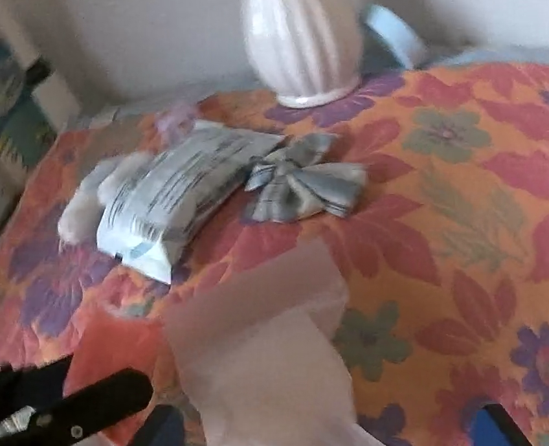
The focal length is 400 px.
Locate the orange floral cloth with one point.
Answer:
(450,256)

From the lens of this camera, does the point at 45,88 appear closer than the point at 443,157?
No

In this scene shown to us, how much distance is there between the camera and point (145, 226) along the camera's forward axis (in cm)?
23.1

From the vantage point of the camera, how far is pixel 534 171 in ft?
0.625

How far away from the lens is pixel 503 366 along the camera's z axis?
0.127 metres

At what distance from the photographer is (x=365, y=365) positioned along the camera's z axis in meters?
0.150

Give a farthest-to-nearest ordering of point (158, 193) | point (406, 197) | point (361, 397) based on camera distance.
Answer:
1. point (158, 193)
2. point (406, 197)
3. point (361, 397)

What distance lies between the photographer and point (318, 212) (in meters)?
0.222

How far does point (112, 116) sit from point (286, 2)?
0.915 feet

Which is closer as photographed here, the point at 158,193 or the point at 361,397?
the point at 361,397

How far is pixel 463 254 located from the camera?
0.171m

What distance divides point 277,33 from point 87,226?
192 mm

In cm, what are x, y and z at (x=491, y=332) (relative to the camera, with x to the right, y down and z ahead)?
(8.8, 4.2, 13.9)

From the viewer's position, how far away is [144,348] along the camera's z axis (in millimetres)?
158

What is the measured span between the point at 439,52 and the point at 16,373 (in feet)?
1.289

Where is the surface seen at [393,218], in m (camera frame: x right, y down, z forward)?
(0.062, -0.003, 0.201)

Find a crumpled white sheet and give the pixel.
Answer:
(275, 397)

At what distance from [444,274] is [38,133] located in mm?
577

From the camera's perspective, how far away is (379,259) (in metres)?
0.185
